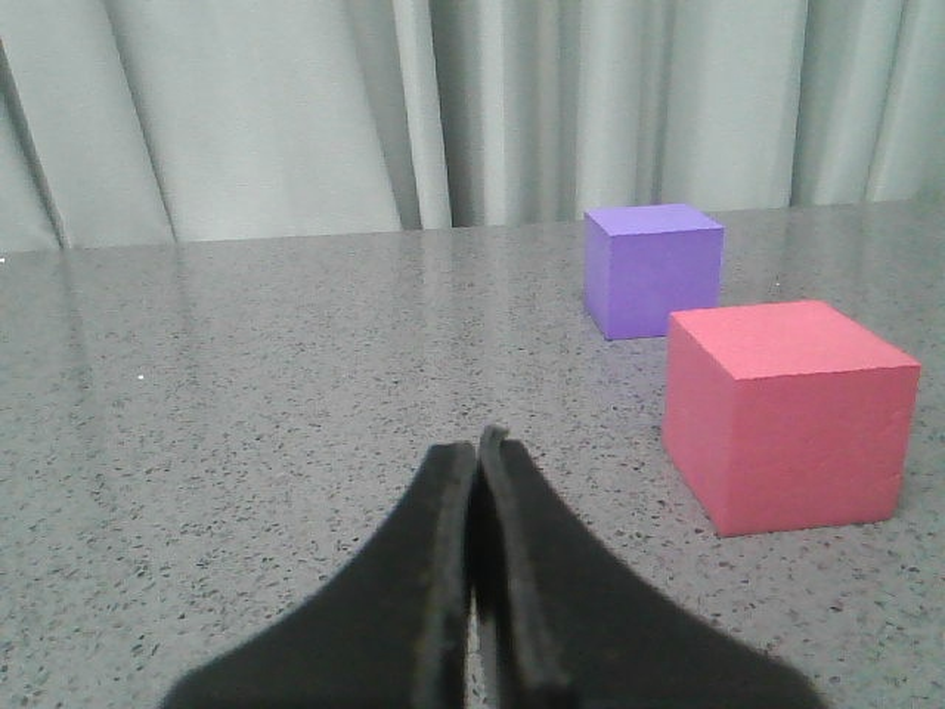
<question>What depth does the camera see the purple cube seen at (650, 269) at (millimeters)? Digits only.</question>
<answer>383</answer>
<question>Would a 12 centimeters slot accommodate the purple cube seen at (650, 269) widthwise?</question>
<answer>Yes</answer>
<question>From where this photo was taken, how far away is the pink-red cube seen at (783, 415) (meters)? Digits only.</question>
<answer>0.226</answer>
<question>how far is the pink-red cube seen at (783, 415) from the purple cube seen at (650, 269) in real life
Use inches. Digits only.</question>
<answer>6.6</answer>
